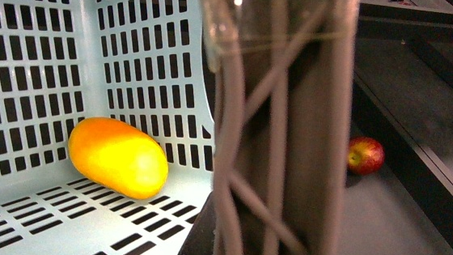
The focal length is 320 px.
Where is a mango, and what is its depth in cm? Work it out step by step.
Location: (117, 157)
Edges: (70, 134), (167, 178)
Apparent size = sqrt((167 - 70)^2 + (178 - 134)^2) = 107 px
Real size: about 10.4 cm
Distance = focal length * real size / apparent size = 320 * 10.4 / 107 = 31.1 cm
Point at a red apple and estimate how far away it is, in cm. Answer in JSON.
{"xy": [365, 155], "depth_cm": 68.0}
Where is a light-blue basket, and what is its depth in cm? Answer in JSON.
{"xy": [7, 102], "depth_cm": 29.4}
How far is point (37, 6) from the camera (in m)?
0.299
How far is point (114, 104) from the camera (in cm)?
34.6
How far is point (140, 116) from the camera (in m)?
0.328
